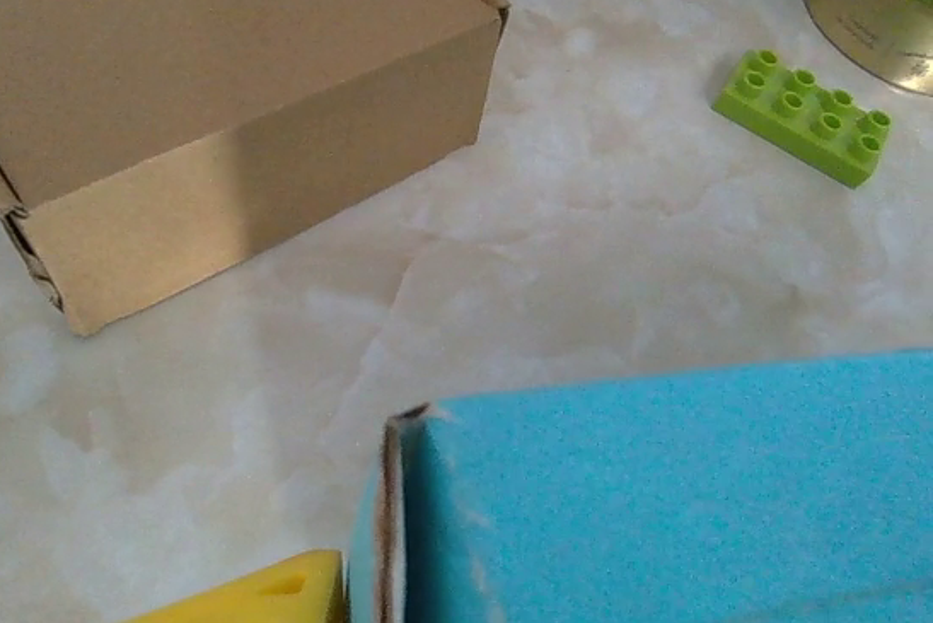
The green brick at x=814, y=122 lies at a distance from the brown cardboard box at x=169, y=98 of about 9 inches.
Ranking the brown cardboard box at x=169, y=98 and the green brick by depth, the farther comes out as the green brick.
